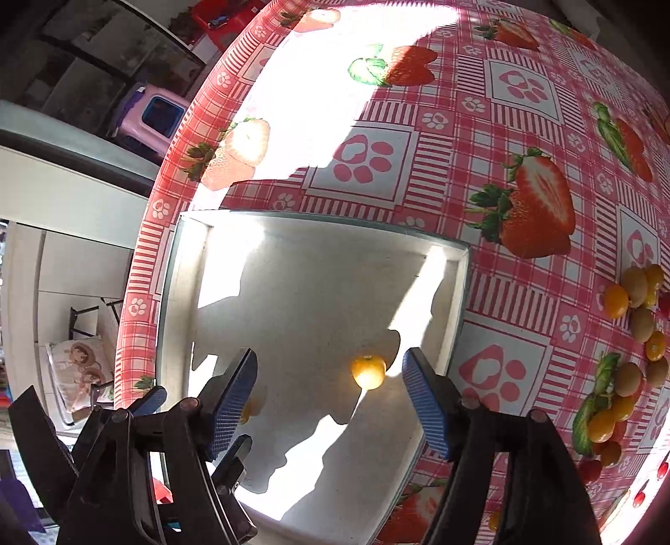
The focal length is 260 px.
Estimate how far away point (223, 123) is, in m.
0.204
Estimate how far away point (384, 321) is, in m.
0.152
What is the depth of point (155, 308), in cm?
20.7
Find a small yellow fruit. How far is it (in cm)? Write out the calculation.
Location: (368, 369)
Edges: (351, 372), (385, 372)
Apparent span = 385 − 351 = 34 px
Actual span ≈ 1.9 cm
Distance = focal length × actual span / apparent span = 260 × 1.9 / 34 = 14.5 cm
